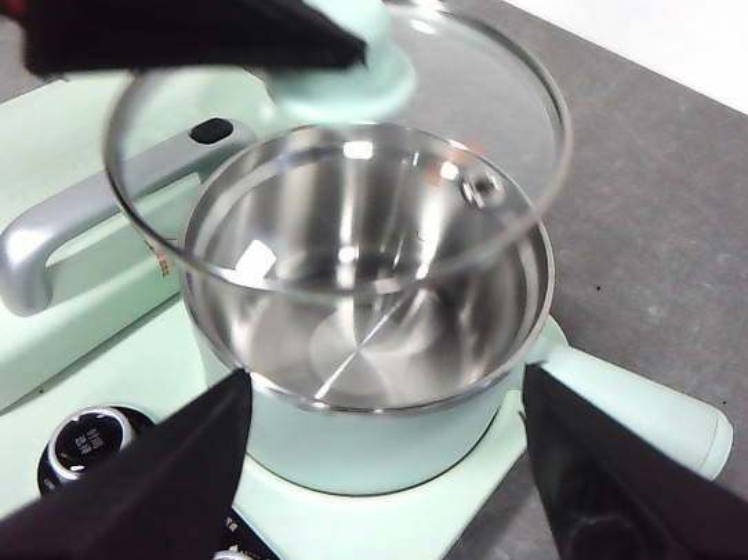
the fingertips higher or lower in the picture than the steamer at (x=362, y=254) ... lower
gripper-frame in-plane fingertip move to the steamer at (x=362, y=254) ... left 1.3 cm / down 5.1 cm
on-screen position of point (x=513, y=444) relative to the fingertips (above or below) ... below
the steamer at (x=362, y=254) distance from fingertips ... 19.7 cm
